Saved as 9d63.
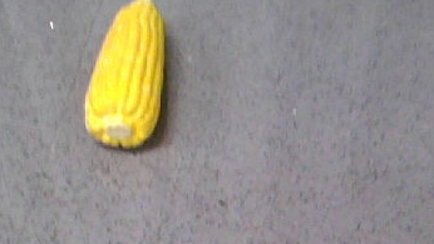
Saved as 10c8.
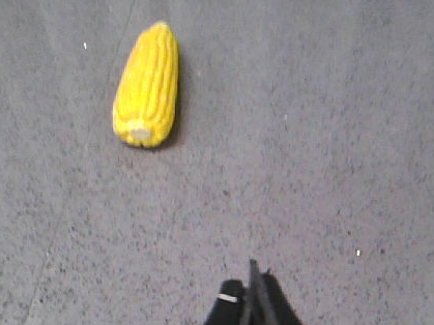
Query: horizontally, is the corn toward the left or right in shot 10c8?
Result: Left.
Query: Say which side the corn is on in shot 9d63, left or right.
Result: Left.
